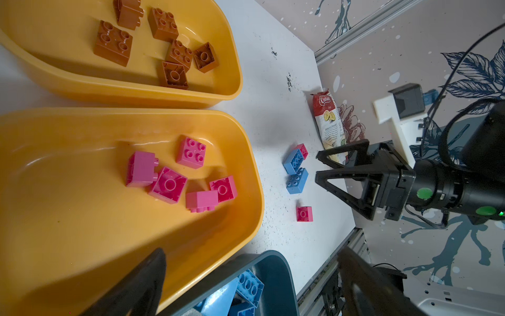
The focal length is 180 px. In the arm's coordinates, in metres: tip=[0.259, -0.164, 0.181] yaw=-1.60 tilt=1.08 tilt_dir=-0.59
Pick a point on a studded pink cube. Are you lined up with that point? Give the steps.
Studded pink cube: at (192, 152)
Going straight down, the gripper lands at: (150, 242)
Offset right in the image ≈ 0.024 m
Offset up in the image ≈ 0.104 m
Image right, in the arm's axes = (cos(yaw), sin(yaw)) = (cos(-1.60), sin(-1.60)) = (-0.029, -1.000)
Image up, in the arm's axes = (-sin(yaw), cos(yaw)) = (1.000, -0.029)
Move = offset right × image right + offset up × image up = 0.024 × (-0.029, -1.000) + 0.104 × (1.000, -0.029) = (0.103, -0.027) m
New position = tip + move = (0.259, -0.164) + (0.103, -0.027) = (0.362, -0.191) m
Length of the move = √(0.103² + (-0.027)²) = 0.106 m
Lined up (within 0.02 m)? 0.106 ≥ 0.02, so no
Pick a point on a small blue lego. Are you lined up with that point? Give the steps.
Small blue lego: at (250, 287)
Going straight down, the gripper lands at: (150, 242)
Offset right in the image ≈ 0.149 m
Offset up in the image ≈ -0.065 m
Image right, in the arm's axes = (cos(yaw), sin(yaw)) = (cos(-1.60), sin(-1.60)) = (-0.029, -1.000)
Image up, in the arm's axes = (-sin(yaw), cos(yaw)) = (1.000, -0.029)
Move = offset right × image right + offset up × image up = 0.149 × (-0.029, -1.000) + (-0.065) × (1.000, -0.029) = (-0.069, -0.147) m
New position = tip + move = (0.259, -0.164) + (-0.069, -0.147) = (0.190, -0.311) m
Length of the move = √((-0.069)² + (-0.147)²) = 0.162 m
Lined up (within 0.02 m)? 0.162 ≥ 0.02, so no
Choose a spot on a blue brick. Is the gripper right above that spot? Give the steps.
Blue brick: at (297, 180)
Going straight down, the gripper lands at: (150, 242)
Offset right in the image ≈ 0.287 m
Offset up in the image ≈ 0.111 m
Image right, in the arm's axes = (cos(yaw), sin(yaw)) = (cos(-1.60), sin(-1.60)) = (-0.029, -1.000)
Image up, in the arm's axes = (-sin(yaw), cos(yaw)) = (1.000, -0.029)
Move = offset right × image right + offset up × image up = 0.287 × (-0.029, -1.000) + 0.111 × (1.000, -0.029) = (0.103, -0.290) m
New position = tip + move = (0.259, -0.164) + (0.103, -0.290) = (0.362, -0.454) m
Length of the move = √(0.103² + (-0.290)²) = 0.308 m
Lined up (within 0.02 m)? 0.308 ≥ 0.02, so no
